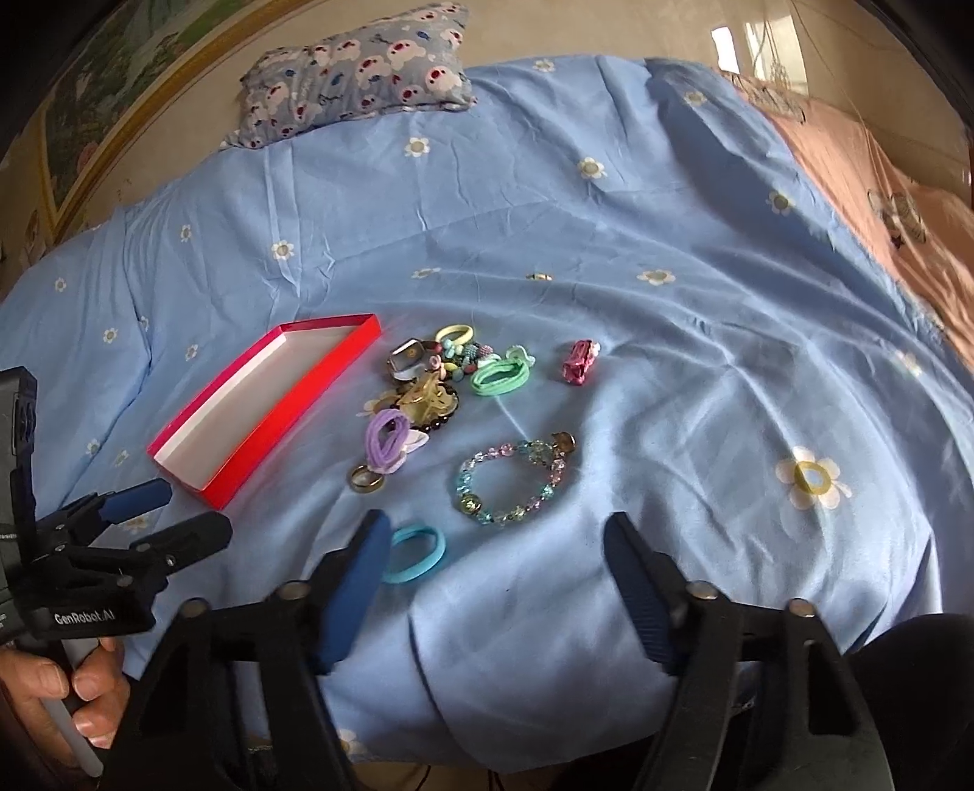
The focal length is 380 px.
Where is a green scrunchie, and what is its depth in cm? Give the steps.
Pixel: (502, 377)
Opposite edges: (471, 387), (529, 368)
Size in pixels = √((529 - 471)² + (387 - 368)²) = 61 px
Actual size ≈ 4.7 cm
Distance = focal length × actual size / size in pixels = 380 × 4.7 / 61 = 29.3 cm
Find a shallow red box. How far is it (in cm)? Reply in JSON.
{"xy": [218, 440], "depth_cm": 33.6}
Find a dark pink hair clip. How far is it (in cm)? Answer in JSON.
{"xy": [583, 353], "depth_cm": 28.8}
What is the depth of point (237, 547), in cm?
20.0
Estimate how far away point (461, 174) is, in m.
0.563
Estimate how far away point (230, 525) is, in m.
0.134
